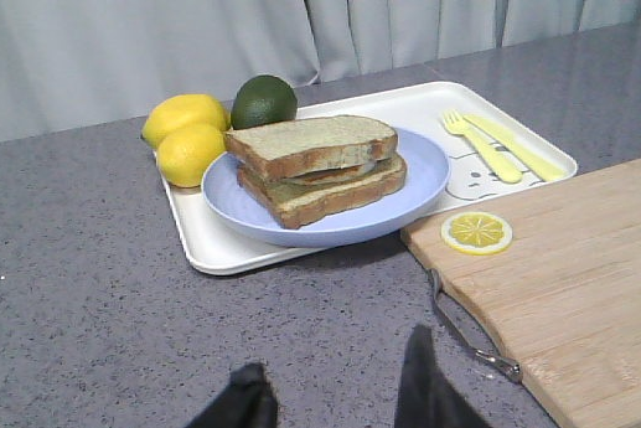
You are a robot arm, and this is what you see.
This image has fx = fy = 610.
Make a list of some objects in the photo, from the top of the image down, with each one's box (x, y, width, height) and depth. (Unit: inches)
1. green avocado: [231, 74, 67, 55], 24.7 in
2. white tray: [162, 82, 416, 193], 20.6 in
3. yellow lemon: [141, 94, 88, 55], 24.0 in
4. yellow fork: [441, 110, 81, 74], 26.7 in
5. yellow knife: [464, 114, 101, 67], 23.1 in
6. sandwich: [224, 115, 183, 115], 19.5 in
7. yellow lemon: [156, 123, 68, 64], 22.4 in
8. blue plate: [202, 129, 248, 119], 22.3 in
9. lemon slice: [440, 211, 72, 45], 19.4 in

